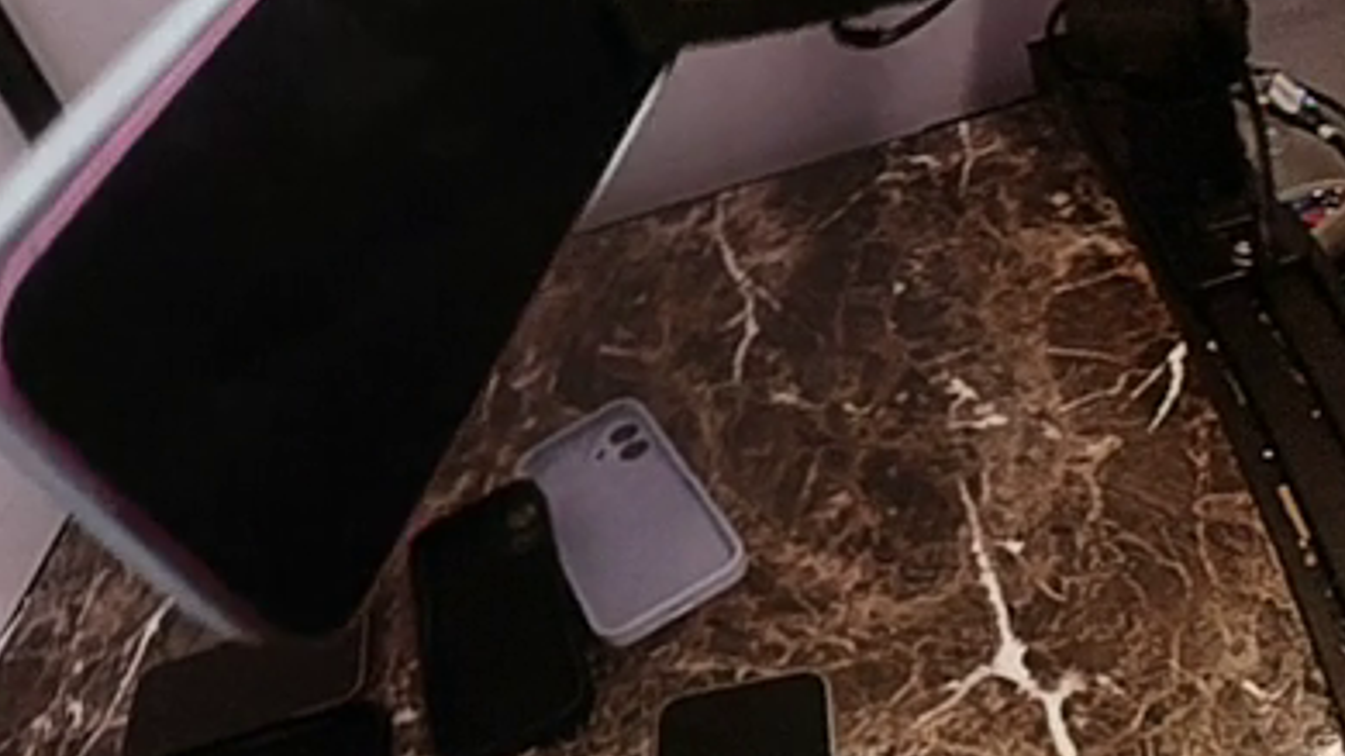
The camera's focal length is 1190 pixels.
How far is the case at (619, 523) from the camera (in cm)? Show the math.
True size ≈ 7.5 cm
Edges: (559, 558), (697, 480)
Size in pixels = √((697 - 559)² + (558 - 480)²) = 159 px
Depth = focal length · true size / size in pixels = 1190 · 7.5 / 159 = 56.1 cm
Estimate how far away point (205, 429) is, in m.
0.143
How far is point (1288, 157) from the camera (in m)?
0.541
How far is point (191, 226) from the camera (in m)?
0.143
